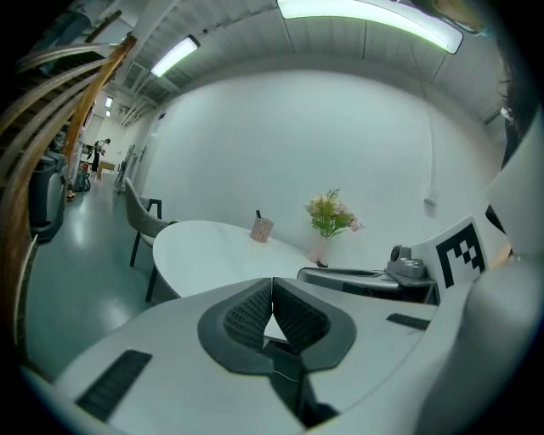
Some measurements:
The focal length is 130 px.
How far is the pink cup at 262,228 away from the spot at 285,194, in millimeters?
292 millimeters
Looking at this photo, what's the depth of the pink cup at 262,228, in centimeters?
58.7 centimeters
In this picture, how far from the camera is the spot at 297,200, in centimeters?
74.6 centimeters
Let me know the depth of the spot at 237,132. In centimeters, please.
95.0 centimeters
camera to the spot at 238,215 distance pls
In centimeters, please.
87.6 centimeters
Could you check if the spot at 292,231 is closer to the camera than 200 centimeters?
yes
